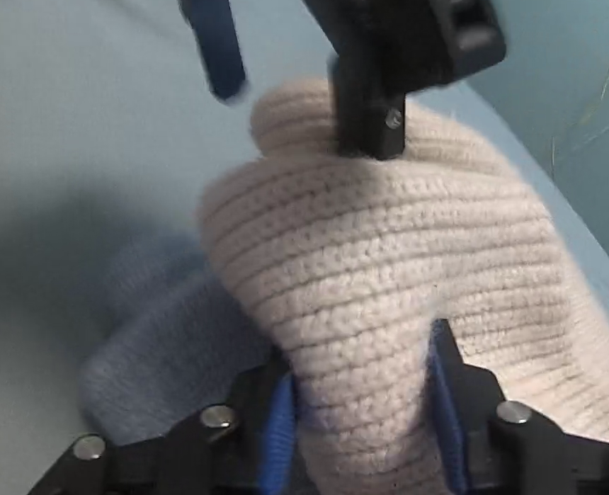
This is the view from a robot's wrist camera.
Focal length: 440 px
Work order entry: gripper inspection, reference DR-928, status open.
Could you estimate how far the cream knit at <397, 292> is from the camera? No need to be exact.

0.10 m.

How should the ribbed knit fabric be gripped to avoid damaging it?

Gently, without snagging the yarn.

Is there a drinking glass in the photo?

No, there isn't.

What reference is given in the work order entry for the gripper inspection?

DR-928

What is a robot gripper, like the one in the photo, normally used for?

It is used for grasping, holding and moving objects.

